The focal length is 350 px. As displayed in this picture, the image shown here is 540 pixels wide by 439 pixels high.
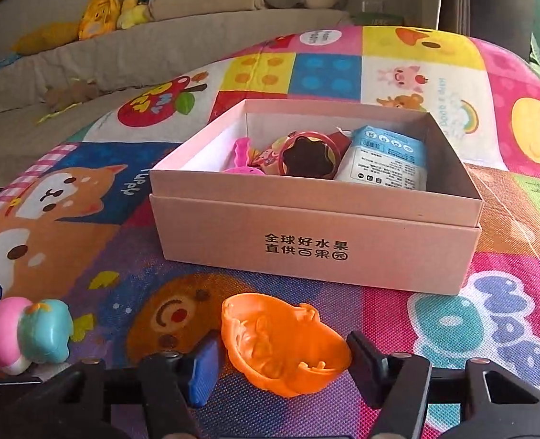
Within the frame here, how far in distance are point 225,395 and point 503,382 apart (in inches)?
4.90

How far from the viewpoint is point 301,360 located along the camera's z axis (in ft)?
0.38

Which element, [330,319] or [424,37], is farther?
[424,37]

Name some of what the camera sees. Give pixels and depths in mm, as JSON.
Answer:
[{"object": "white-and-blue paper packet", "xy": [385, 159], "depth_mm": 244}, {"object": "orange mould", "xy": [282, 350], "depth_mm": 118}]

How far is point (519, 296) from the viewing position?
0.19 m

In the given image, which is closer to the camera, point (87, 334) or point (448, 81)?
point (87, 334)

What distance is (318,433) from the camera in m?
0.14

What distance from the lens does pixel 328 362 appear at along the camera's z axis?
112 mm

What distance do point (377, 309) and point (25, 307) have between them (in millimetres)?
209

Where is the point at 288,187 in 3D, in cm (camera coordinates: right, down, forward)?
(1.0, -1.8, 19.1)

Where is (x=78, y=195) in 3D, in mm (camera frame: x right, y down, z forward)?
(-208, -30, 347)

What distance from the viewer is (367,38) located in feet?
1.69

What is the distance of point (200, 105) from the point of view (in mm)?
478

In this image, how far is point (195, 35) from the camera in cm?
118.4

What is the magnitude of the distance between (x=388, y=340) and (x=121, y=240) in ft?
0.70

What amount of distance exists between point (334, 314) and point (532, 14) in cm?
119.0

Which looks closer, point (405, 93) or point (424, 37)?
point (405, 93)

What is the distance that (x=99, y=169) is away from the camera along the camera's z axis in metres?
0.40
